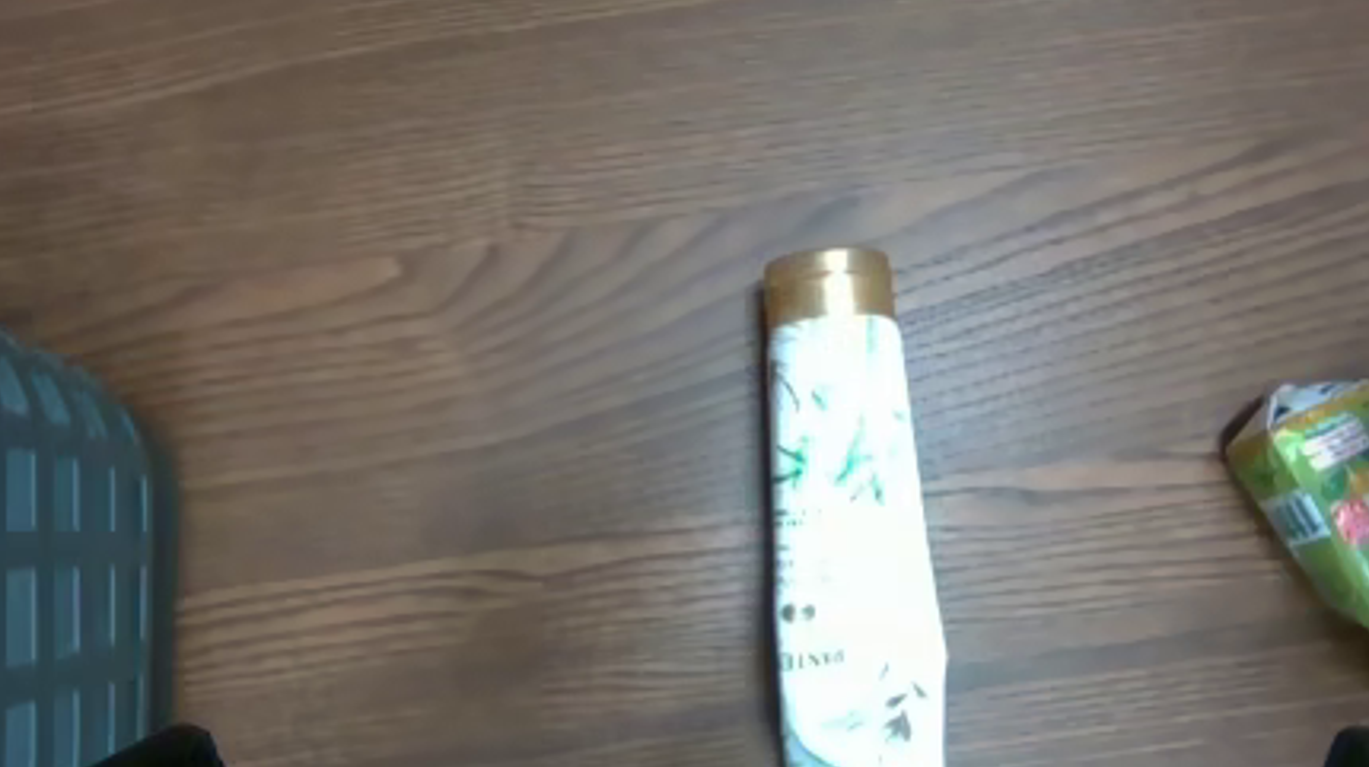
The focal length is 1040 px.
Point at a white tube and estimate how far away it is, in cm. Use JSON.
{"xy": [854, 580], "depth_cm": 35.6}
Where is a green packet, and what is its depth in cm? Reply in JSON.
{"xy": [1329, 453], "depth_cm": 36.7}
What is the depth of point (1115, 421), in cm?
40.9
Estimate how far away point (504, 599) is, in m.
0.394
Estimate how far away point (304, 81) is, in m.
0.419
